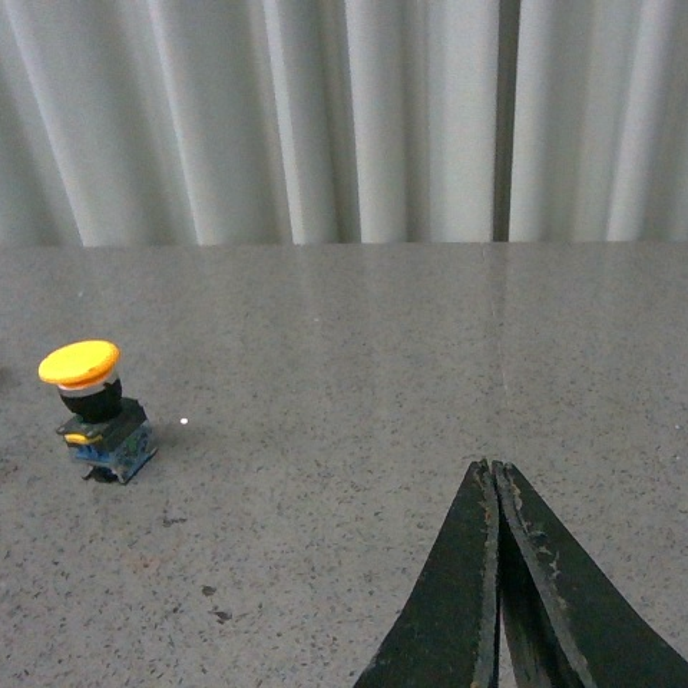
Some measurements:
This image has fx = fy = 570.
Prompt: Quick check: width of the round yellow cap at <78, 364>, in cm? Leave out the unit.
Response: 3.9

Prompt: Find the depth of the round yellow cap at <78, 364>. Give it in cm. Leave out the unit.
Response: 30.4

